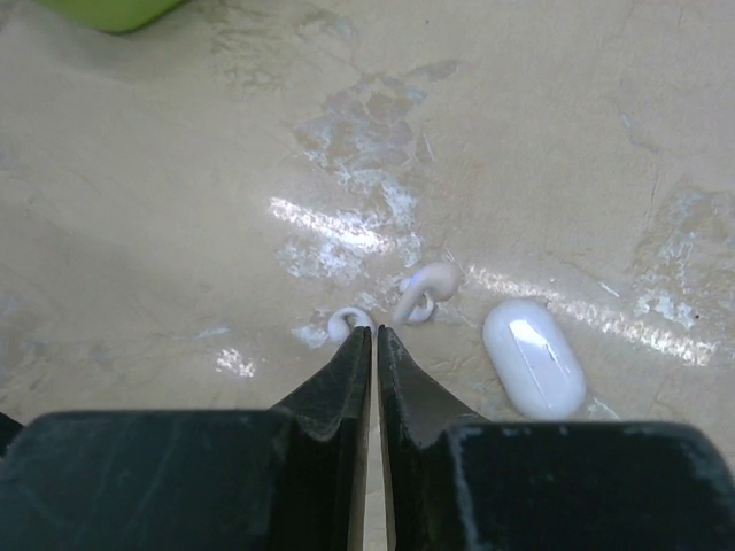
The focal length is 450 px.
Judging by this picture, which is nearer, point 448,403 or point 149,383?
point 448,403

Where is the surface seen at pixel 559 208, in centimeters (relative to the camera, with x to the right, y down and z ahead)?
(10.6, -4.3, 26.0)

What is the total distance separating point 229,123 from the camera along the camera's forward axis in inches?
12.62

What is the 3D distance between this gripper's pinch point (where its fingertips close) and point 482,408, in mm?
134

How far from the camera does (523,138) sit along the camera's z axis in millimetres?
270

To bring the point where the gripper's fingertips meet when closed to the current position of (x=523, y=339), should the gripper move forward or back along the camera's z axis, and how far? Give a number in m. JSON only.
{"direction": "forward", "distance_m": 0.083}

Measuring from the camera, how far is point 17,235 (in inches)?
13.88

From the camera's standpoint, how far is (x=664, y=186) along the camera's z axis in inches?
9.77

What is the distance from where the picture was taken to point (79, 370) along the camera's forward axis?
1.056 ft

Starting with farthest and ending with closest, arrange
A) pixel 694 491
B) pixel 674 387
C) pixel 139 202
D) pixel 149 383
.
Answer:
pixel 139 202 > pixel 149 383 > pixel 674 387 > pixel 694 491

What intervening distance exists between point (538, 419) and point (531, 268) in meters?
0.084

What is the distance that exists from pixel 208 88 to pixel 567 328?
295 mm

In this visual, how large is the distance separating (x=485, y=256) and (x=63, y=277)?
30.8 centimetres

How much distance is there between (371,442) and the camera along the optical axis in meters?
0.267

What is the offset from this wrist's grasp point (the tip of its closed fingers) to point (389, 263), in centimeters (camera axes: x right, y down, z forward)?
(1.0, -3.0, 13.0)

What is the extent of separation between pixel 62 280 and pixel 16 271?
0.152 feet

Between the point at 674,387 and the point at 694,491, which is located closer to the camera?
the point at 694,491

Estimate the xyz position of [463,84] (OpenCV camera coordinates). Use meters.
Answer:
(0.055, -0.125, 0.284)

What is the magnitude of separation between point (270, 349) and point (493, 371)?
139 mm

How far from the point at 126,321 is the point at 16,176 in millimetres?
168

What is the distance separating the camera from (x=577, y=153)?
26.2 cm

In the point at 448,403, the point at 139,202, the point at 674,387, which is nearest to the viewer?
the point at 448,403

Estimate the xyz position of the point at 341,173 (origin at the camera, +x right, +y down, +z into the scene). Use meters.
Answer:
(-0.023, -0.071, 0.295)

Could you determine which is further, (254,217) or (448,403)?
(254,217)

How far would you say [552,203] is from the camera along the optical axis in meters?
0.261

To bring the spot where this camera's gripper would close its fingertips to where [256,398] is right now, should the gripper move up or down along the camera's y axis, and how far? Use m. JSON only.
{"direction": "down", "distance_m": 0.056}

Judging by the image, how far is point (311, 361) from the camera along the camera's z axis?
0.282 m
